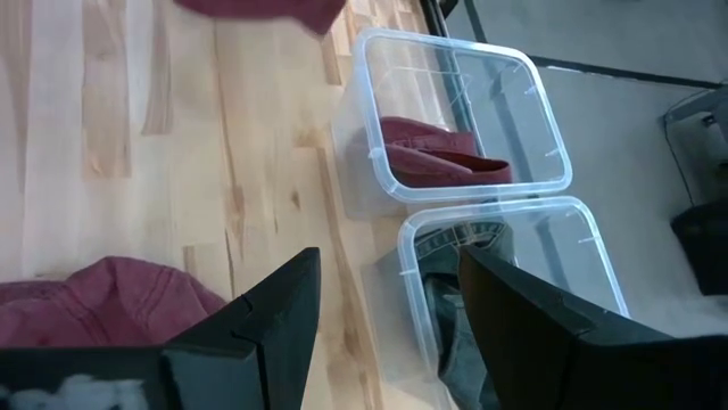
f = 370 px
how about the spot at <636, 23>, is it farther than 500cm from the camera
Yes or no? No.
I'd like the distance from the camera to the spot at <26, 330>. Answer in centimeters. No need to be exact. 29cm.
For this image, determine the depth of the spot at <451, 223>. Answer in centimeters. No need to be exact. 35cm.
